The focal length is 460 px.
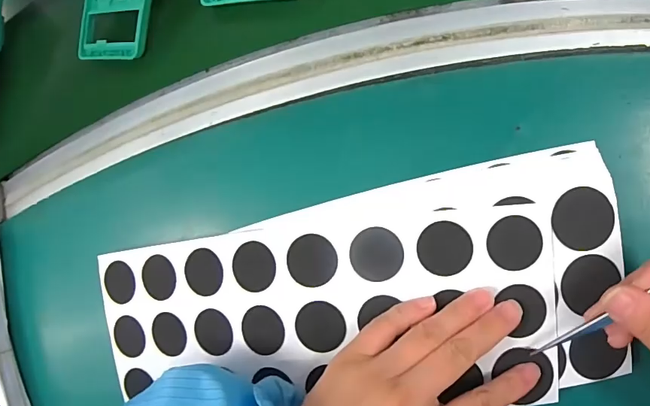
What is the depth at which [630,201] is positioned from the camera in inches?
8.70

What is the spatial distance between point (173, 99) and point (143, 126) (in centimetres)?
3.0

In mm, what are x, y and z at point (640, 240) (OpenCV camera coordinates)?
(177, 16, 217)

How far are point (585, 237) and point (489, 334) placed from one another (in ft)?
0.244

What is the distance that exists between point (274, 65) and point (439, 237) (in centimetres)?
15.4

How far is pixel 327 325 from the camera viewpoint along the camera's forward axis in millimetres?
257

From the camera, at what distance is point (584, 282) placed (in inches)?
8.47

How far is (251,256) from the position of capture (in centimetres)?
27.2

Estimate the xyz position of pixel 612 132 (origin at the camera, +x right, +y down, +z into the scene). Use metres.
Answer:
(0.160, -0.047, 0.227)

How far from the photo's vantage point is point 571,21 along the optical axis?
0.236m

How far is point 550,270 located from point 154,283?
0.817ft

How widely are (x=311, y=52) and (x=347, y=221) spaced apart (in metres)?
0.112

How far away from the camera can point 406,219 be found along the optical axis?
0.246m

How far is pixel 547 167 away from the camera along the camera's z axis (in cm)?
23.0

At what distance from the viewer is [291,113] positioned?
28.6cm

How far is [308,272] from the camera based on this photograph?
10.28 inches

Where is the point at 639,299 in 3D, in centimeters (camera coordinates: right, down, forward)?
(14.0, 4.1, 16.9)
